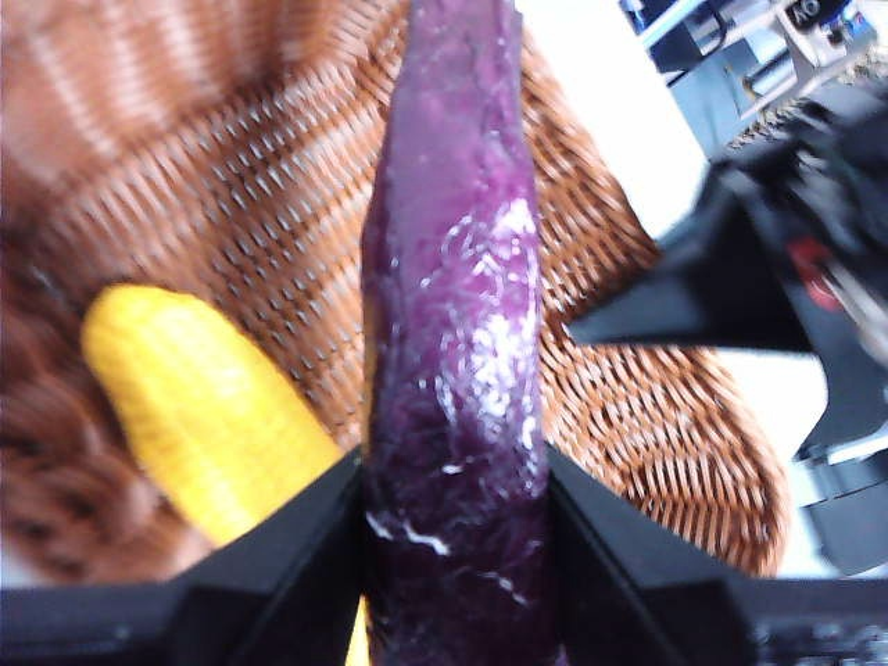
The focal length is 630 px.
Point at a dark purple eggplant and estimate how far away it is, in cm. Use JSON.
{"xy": [457, 319], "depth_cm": 8.7}
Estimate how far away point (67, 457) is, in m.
0.18
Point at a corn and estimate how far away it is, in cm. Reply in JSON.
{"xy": [196, 403], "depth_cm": 18.9}
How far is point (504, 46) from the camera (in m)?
0.11
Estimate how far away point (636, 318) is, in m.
0.23
